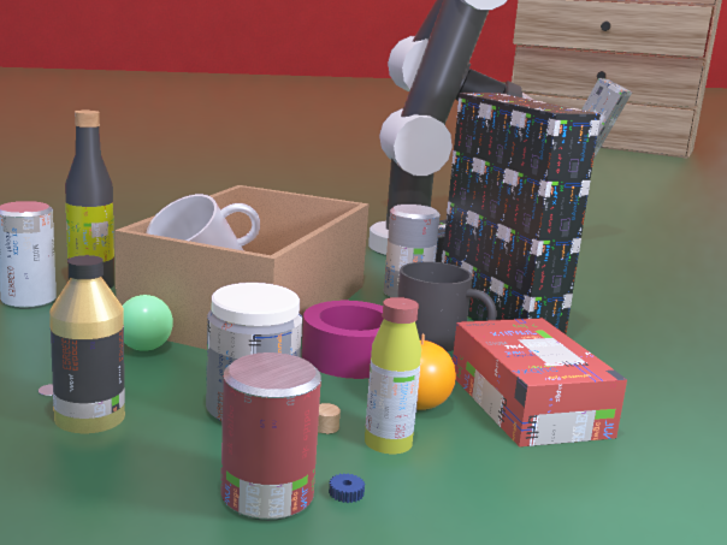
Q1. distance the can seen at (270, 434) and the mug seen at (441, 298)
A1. 0.390 metres

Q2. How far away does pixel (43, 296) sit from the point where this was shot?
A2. 1.005 metres

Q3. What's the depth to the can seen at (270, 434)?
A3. 0.606 metres

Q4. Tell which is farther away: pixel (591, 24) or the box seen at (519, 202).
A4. pixel (591, 24)

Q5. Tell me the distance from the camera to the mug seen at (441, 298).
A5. 0.952 metres

